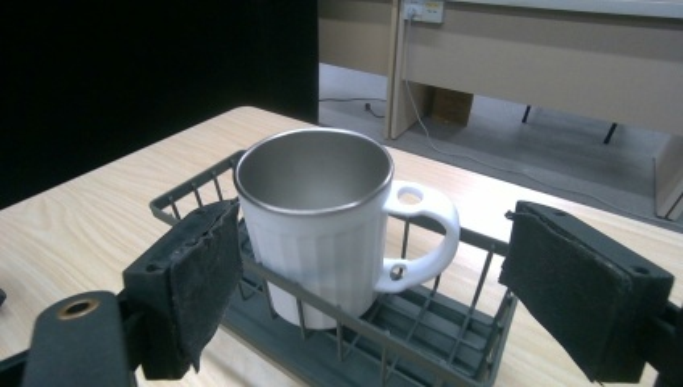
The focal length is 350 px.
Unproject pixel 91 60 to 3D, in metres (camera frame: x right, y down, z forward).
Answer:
(-0.614, -0.326, 0.854)

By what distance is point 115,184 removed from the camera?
1.451 ft

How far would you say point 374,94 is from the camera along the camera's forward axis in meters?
2.380

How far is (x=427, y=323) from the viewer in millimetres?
239

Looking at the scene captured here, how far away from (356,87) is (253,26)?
1.285m

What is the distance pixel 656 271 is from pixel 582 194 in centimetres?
170.8

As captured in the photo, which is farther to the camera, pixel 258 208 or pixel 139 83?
pixel 139 83

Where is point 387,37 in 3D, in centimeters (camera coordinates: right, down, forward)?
(21.5, -71.9, 161.7)

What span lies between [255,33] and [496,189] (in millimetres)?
1161

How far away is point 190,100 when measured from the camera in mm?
1152

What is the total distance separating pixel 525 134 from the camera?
6.239 ft

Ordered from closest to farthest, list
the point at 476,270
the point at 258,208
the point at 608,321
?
1. the point at 608,321
2. the point at 258,208
3. the point at 476,270

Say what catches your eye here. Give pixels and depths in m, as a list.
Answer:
- mug (318, 218): 0.158 m

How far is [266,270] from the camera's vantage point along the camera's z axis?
0.625 feet

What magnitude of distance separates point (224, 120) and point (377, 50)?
50.32 inches

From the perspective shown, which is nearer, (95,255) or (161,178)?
(95,255)

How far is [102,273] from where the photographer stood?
0.325 m

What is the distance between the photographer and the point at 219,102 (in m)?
1.258
